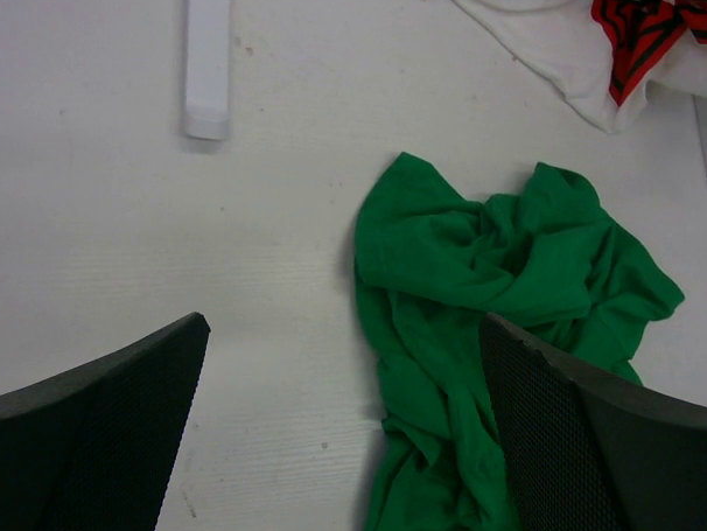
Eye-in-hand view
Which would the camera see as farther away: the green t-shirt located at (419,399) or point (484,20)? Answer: point (484,20)
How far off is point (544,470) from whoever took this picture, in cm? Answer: 9.6
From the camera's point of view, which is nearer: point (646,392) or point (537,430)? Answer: point (646,392)
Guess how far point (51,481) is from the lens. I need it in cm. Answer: 7.6
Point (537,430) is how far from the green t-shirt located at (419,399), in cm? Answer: 22.8
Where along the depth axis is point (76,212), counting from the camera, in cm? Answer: 30.8
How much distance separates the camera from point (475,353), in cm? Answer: 35.2
